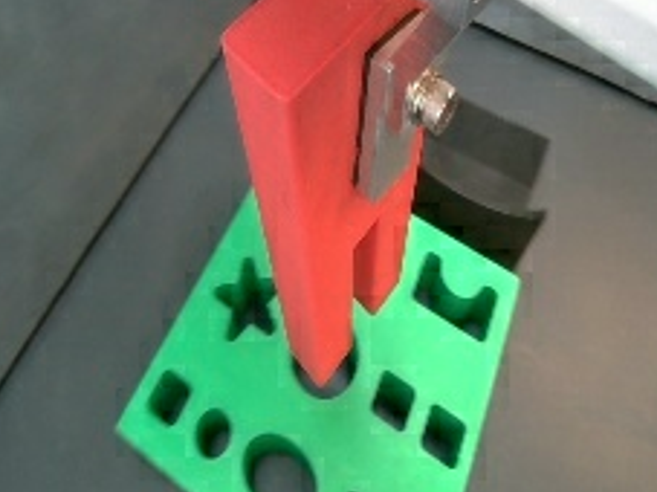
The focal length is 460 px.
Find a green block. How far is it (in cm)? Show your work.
Pixel: (224, 400)
Endpoints: (161, 350), (479, 438)
Apparent size = sqrt((479 - 161)**2 + (438 - 350)**2) = 330 px
Actual size ~ 23.7 cm
Distance from the camera = focal length * actual size / apparent size = 460 * 23.7 / 330 = 33.0 cm
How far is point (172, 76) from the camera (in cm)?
49.2
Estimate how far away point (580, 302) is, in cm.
40.7
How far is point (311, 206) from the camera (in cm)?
13.8
